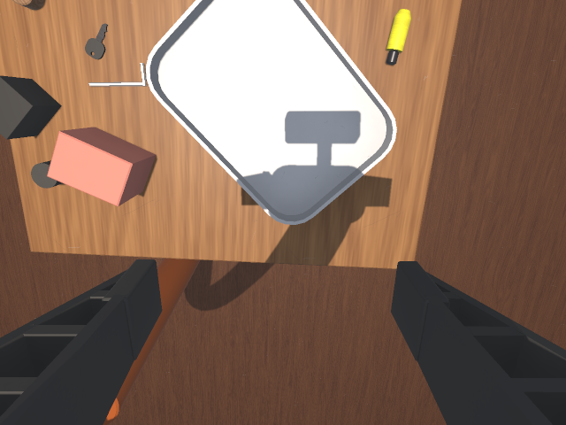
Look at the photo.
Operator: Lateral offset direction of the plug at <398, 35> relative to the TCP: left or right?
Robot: Right.
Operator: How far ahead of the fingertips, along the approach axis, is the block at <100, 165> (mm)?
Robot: 250 millimetres.
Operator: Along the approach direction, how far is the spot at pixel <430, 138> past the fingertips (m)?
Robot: 0.317 metres.
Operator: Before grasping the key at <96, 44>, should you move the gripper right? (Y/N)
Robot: N.
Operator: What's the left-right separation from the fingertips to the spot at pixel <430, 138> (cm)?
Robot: 18.4 centimetres to the right.
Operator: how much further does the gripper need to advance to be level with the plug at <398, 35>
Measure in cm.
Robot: 30.4 centimetres.
